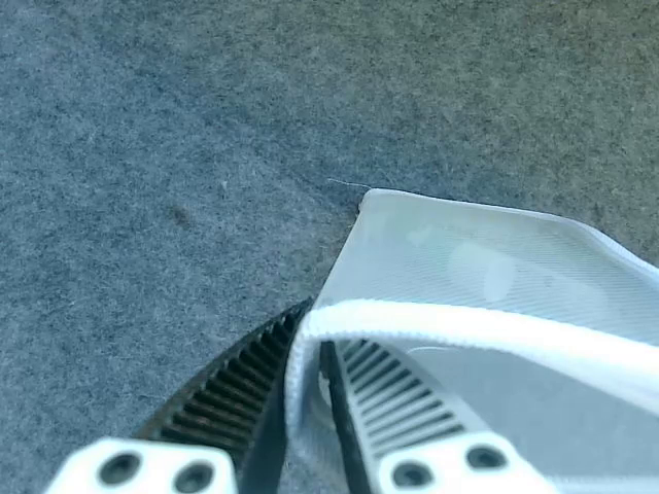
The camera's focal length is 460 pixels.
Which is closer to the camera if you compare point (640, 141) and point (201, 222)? point (201, 222)
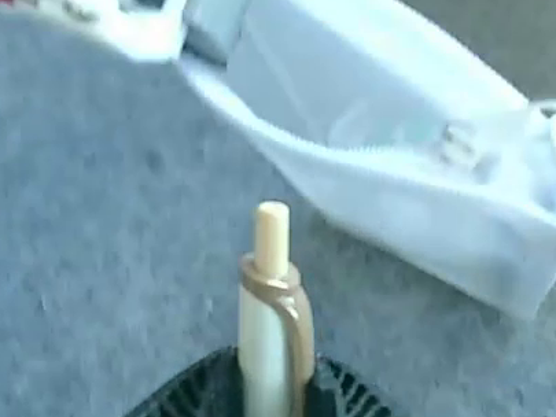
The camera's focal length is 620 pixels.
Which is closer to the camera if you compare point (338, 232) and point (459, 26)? point (338, 232)
